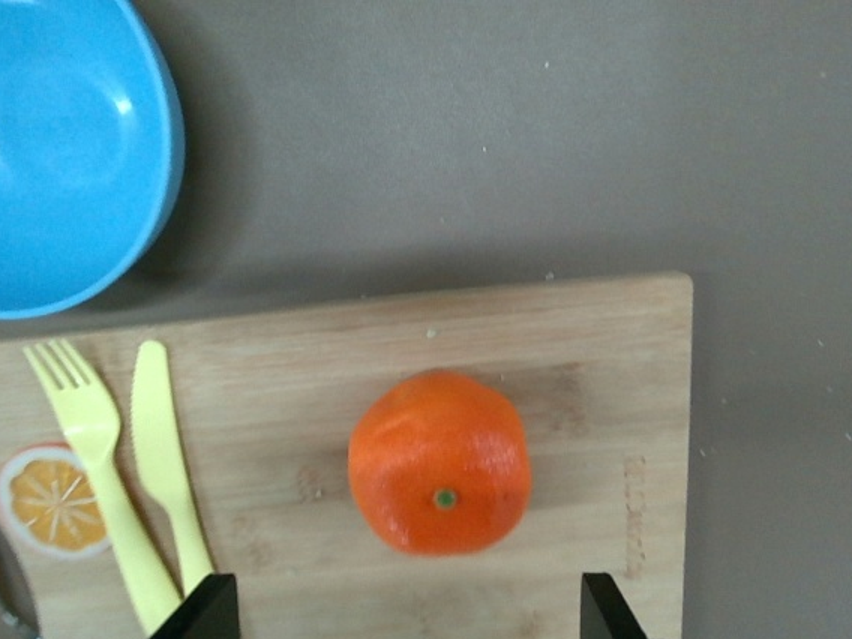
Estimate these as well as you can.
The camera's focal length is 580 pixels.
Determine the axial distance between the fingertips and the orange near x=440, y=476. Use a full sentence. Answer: Looking down the gripper's axis, the fingertips are behind the orange near x=440, y=476 by 4.7 centimeters.
